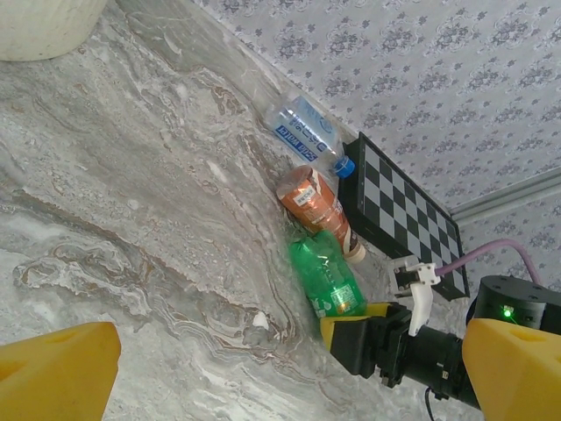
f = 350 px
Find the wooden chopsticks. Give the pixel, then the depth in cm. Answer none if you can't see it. none
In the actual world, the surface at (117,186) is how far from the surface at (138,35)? 20.6 centimetres
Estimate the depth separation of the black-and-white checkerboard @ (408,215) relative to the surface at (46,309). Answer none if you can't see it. 37.8 centimetres
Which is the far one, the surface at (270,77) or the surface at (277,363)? the surface at (270,77)
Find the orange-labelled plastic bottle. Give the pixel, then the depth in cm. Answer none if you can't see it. (311,197), 42.9 centimetres
